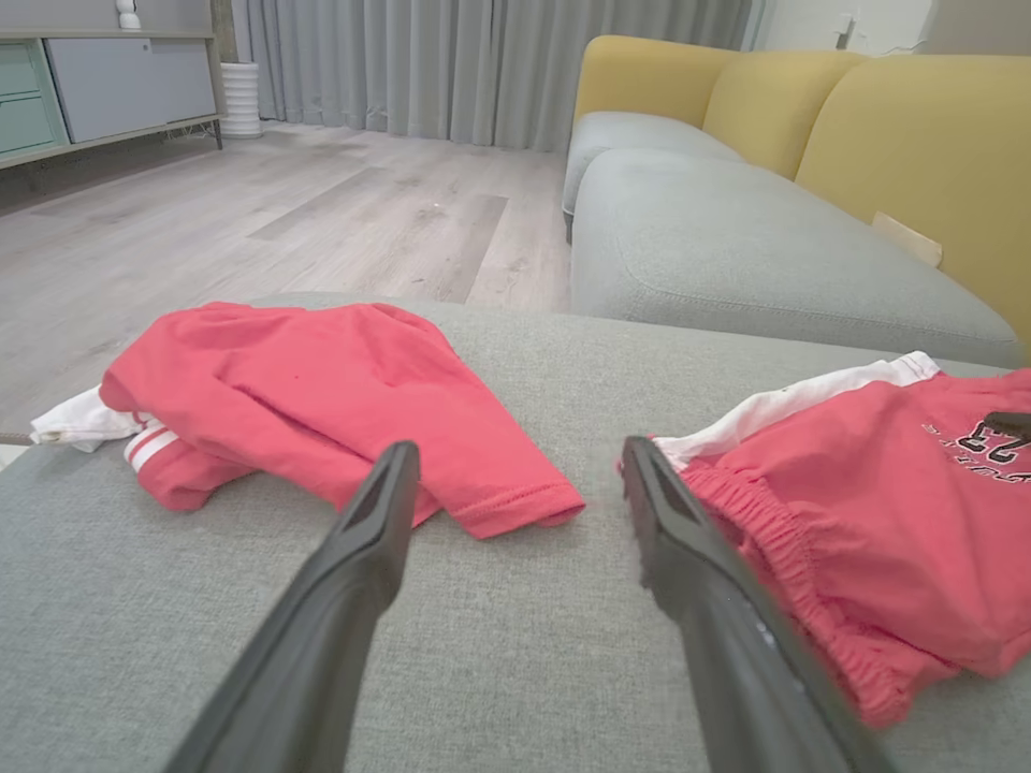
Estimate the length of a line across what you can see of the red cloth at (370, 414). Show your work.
Real size ~ 22.2 cm
Edges: (100, 389), (521, 429)
Size in the image = sqrt((521 - 100)**2 + (429 - 389)**2) = 423 px
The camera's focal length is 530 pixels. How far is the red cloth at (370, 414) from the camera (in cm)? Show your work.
Distance = focal length * real size / size in the image = 530 * 22.2 / 423 = 27.8 cm
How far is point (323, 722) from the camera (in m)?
0.06
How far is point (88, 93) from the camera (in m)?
1.76
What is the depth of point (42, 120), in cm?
163.3
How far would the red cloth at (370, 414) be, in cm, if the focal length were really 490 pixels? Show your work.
Distance = focal length * real size / size in the image = 490 * 22.2 / 423 = 25.7 cm
